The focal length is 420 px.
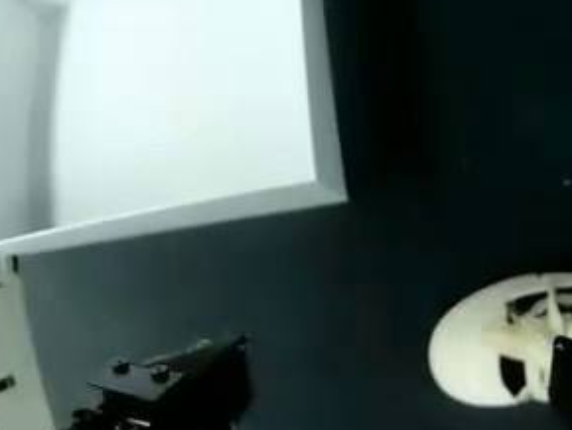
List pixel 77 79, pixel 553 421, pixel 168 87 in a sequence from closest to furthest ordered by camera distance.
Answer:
pixel 553 421, pixel 168 87, pixel 77 79

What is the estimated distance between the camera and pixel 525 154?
1.001 feet

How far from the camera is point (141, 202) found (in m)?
0.389

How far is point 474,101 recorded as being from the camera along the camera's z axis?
1.041 feet

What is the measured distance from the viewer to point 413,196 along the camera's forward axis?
1.076ft

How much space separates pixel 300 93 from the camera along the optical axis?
353 mm

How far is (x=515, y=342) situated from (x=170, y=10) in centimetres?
43.9

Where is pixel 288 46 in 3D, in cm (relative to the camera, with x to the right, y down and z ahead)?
(-0.3, -15.1, 35.8)

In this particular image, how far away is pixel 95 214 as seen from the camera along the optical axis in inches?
15.89

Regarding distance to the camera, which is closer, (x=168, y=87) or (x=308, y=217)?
(x=308, y=217)

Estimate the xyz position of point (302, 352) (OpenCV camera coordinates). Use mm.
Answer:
(10, 117, 347)

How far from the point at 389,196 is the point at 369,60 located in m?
0.121

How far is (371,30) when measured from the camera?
341mm

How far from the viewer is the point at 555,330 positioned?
22.7 centimetres

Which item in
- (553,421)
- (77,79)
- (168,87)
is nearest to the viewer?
(553,421)

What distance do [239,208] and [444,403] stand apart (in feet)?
0.778

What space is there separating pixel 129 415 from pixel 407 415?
1.022 ft

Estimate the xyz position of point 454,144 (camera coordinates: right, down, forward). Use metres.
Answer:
(0.138, -0.059, 0.321)

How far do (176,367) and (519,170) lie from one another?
314 millimetres

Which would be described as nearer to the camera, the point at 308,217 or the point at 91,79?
the point at 308,217

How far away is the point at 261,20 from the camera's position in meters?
0.366

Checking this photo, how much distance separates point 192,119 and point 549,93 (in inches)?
12.83
